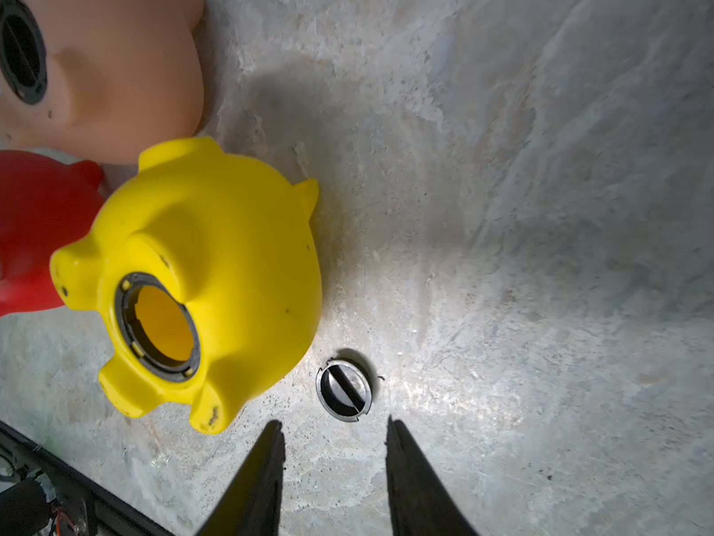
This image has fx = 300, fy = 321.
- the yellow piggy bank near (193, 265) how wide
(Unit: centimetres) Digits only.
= 10.0
